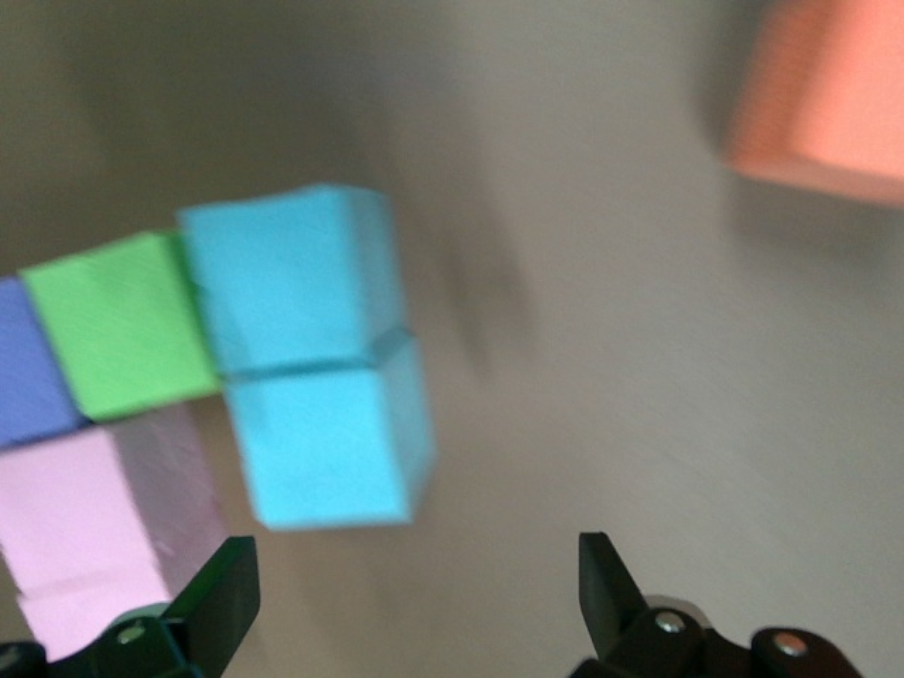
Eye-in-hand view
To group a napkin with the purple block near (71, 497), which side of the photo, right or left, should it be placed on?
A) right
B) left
B
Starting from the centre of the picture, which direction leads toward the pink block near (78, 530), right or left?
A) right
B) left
B
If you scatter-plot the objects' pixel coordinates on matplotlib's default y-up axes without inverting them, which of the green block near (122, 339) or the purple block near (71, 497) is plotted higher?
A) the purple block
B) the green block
A
